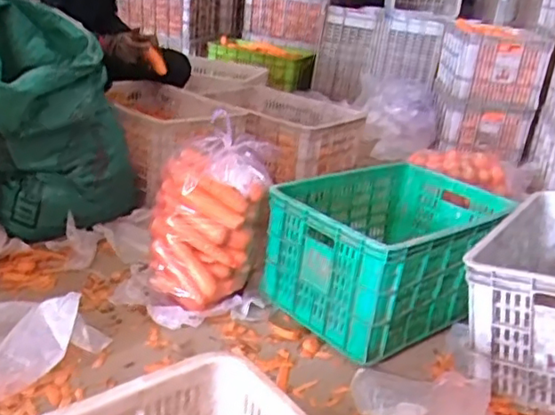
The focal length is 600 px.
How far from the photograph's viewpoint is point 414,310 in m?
1.23

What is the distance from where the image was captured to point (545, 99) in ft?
7.35

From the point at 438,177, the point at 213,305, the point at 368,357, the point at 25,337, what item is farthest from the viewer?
the point at 438,177

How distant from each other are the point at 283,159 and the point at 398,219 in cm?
47.2

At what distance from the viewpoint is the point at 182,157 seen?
132.5cm

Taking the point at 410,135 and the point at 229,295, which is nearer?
the point at 229,295

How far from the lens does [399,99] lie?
109.02 inches

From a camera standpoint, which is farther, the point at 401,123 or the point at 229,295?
the point at 401,123

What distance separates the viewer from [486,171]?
1.80 metres

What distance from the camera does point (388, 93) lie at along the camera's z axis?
277.4 centimetres

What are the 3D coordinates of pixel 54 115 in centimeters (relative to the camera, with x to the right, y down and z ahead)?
(-49.5, -20.3, 135.2)

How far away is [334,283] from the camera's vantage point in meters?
1.18

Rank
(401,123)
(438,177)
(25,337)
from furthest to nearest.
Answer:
(401,123)
(438,177)
(25,337)

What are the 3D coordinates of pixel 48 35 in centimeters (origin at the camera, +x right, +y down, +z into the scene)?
(-57.3, -43.2, 152.4)

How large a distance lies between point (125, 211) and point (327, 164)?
0.66 meters

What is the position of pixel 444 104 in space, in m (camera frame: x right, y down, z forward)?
(0.675, -0.417, 2.436)

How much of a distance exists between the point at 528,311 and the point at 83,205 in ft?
3.40

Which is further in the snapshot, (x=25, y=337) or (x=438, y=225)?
(x=438, y=225)

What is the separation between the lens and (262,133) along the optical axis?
1.89m

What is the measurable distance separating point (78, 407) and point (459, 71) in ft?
6.68

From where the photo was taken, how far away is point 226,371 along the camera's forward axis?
72.0 centimetres

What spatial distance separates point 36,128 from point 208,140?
372mm

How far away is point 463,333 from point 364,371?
30.0 cm
